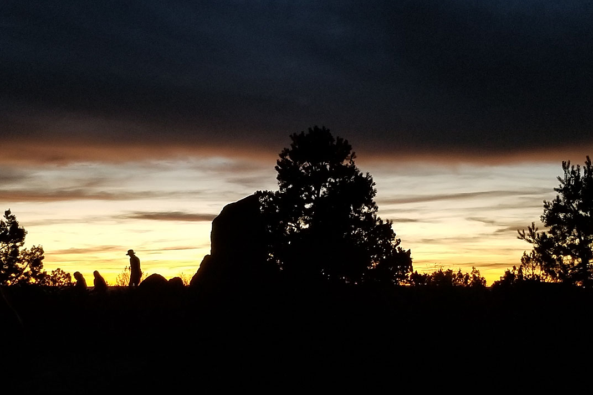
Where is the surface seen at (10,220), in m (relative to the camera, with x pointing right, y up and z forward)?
(-19.33, -1.57, 39.34)

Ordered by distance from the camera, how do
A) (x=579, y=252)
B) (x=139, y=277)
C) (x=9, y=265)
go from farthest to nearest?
(x=9, y=265), (x=579, y=252), (x=139, y=277)

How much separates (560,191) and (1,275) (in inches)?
1337

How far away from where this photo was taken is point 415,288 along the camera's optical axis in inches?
697

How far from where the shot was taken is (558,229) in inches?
1242

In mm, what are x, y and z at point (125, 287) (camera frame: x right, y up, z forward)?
(-7072, -3714, 24054)

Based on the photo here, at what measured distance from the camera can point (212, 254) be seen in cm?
2143

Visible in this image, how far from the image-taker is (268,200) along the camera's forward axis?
34.3 meters

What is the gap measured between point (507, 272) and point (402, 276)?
24.2ft

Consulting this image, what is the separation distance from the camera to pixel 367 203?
3450 cm

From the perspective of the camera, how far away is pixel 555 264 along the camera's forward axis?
103 ft

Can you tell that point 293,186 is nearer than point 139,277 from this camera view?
No

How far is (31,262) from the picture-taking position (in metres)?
39.4

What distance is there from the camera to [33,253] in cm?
3968

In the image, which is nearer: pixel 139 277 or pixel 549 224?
pixel 139 277

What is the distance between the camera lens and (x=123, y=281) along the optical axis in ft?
95.0

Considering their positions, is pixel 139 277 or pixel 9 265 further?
pixel 9 265

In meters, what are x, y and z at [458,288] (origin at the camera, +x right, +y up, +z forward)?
(4.57, -2.57, 16.37)

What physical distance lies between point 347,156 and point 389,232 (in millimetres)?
5276

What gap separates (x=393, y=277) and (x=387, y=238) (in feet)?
7.73

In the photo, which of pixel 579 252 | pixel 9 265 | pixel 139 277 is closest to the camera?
pixel 139 277

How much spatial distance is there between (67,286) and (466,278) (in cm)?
3495

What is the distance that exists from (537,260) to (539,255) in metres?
0.33
